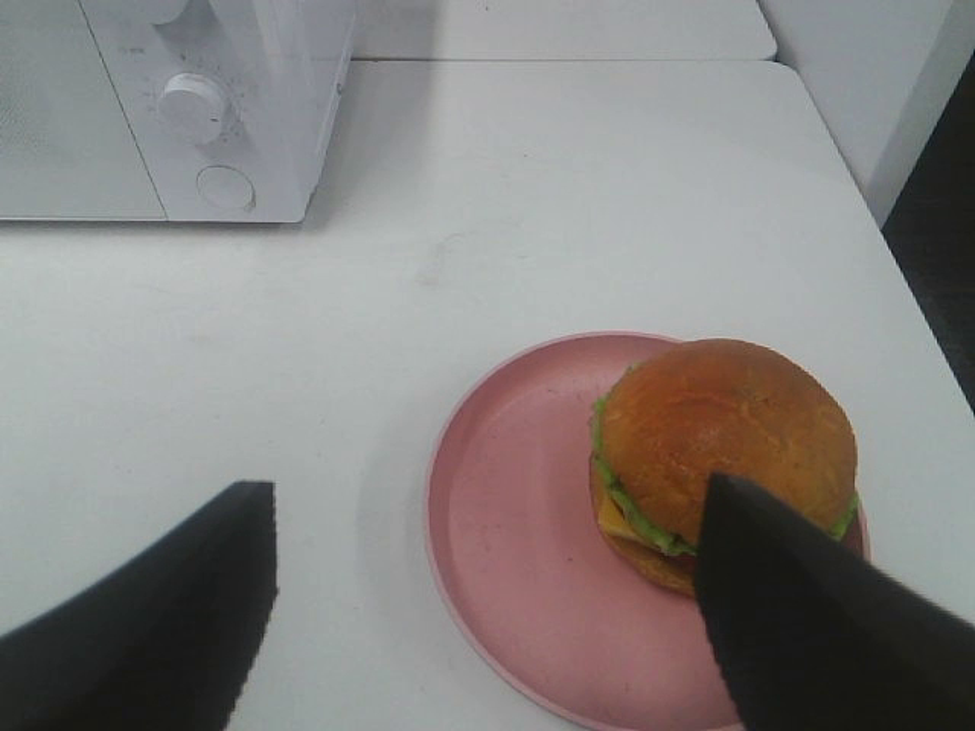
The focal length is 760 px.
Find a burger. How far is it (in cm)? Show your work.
Location: (724, 448)
Endpoints: (594, 504), (844, 411)
Apparent size = sqrt((844 - 594)**2 + (504 - 411)**2) = 267 px
True size ~ 11.2 cm
Depth = focal length * true size / apparent size = 760 * 11.2 / 267 = 31.9 cm
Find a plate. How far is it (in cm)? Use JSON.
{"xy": [518, 520], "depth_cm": 37.9}
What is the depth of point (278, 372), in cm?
45.3
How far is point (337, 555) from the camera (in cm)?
37.7
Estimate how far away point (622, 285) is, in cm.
50.2
